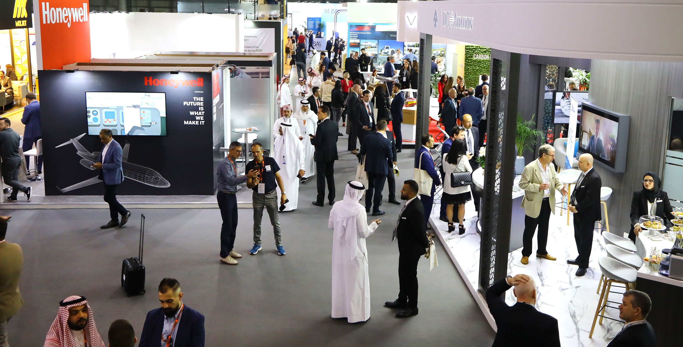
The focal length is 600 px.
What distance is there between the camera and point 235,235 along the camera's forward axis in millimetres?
7680

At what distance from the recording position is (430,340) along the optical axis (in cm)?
528

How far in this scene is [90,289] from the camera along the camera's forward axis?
244 inches

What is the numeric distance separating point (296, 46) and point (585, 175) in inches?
919

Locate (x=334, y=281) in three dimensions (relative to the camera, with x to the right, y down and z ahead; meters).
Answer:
(-0.06, 1.00, 5.52)

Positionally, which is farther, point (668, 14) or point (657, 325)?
point (657, 325)

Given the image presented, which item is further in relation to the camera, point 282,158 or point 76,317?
point 282,158

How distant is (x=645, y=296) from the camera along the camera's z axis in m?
3.61

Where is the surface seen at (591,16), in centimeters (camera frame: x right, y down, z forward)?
(142, -89, 338)

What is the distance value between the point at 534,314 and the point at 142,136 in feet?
23.4

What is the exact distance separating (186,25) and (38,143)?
7.55 meters

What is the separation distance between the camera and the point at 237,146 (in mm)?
6695

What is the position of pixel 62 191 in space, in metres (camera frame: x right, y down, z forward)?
(-4.32, 0.28, 9.23)

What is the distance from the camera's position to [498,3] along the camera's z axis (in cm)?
426

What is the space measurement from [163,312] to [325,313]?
8.02ft

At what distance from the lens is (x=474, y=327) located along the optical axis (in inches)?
218

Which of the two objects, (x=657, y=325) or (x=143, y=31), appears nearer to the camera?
(x=657, y=325)

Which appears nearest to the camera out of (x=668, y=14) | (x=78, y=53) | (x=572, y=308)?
(x=668, y=14)

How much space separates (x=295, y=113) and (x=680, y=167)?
5.86 m

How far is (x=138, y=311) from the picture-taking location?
575 cm

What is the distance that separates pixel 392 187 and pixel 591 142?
292 cm

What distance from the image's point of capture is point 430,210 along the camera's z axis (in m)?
7.92

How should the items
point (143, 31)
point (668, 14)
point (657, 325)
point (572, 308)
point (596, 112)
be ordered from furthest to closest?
point (143, 31), point (596, 112), point (572, 308), point (657, 325), point (668, 14)
